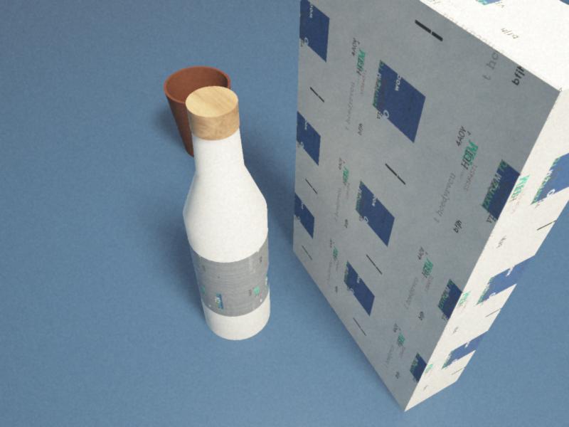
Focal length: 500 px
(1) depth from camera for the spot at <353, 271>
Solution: About 15 inches.
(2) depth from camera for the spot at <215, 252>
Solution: About 14 inches.
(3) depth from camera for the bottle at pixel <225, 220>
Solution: About 13 inches.
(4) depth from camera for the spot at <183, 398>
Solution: About 16 inches.
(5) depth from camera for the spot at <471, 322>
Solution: About 13 inches.
